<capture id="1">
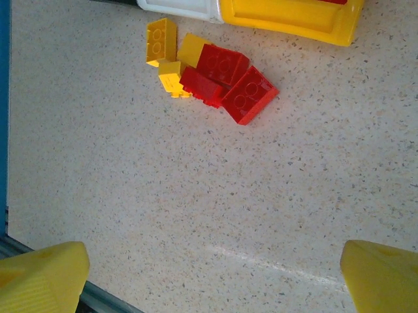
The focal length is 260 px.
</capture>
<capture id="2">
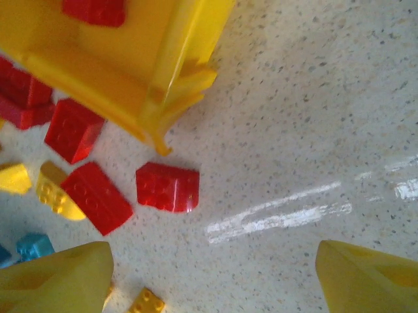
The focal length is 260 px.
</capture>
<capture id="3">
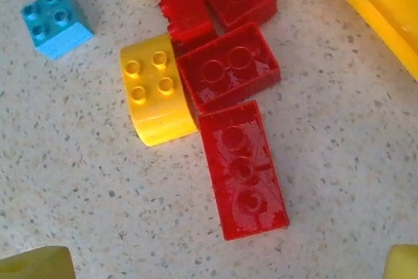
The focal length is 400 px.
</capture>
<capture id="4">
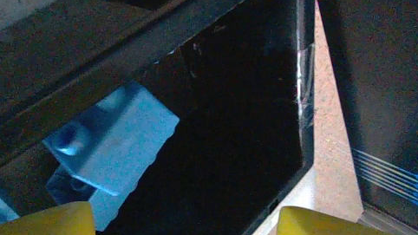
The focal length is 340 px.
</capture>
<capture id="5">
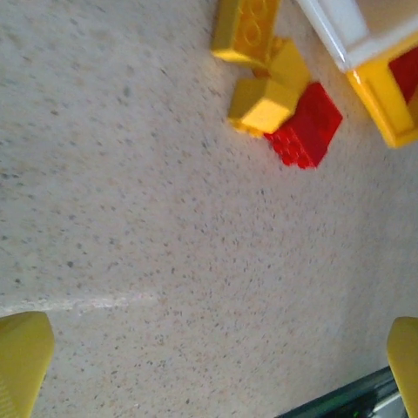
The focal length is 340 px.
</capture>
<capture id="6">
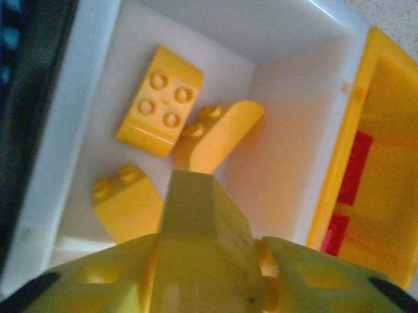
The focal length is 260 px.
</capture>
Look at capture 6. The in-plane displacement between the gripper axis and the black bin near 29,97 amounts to 2.1 inches to the left and 2.2 inches up.
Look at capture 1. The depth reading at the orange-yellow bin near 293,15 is 8.1 inches.
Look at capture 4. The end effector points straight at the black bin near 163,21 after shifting 0.2 inches to the left and 2.1 inches up.
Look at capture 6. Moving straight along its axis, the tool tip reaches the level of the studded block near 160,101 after 2.9 inches.
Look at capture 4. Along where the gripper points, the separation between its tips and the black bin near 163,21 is 0.4 inches.
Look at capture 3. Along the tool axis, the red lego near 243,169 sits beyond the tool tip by 3.8 inches.
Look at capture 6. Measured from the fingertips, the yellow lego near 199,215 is 0.7 inches away.
